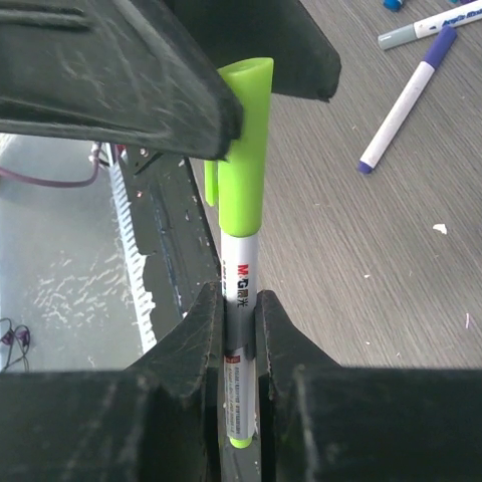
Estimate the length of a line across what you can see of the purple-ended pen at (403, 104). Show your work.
Actual span ≈ 12.3 cm
Edge pixels: (361, 172), (452, 28)
Span in pixels = sqrt((452 - 361)^2 + (172 - 28)^2) = 170 px
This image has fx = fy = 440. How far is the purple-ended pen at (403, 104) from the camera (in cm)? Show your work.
Depth = focal length * actual span / span in pixels = 440 * 12.3 / 170 = 31.8 cm
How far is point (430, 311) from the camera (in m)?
0.29
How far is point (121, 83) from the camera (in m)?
0.09
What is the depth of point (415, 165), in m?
0.32
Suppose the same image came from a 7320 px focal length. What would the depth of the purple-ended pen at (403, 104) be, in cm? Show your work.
Depth = focal length * actual span / span in pixels = 7320 * 12.3 / 170 = 529.6 cm
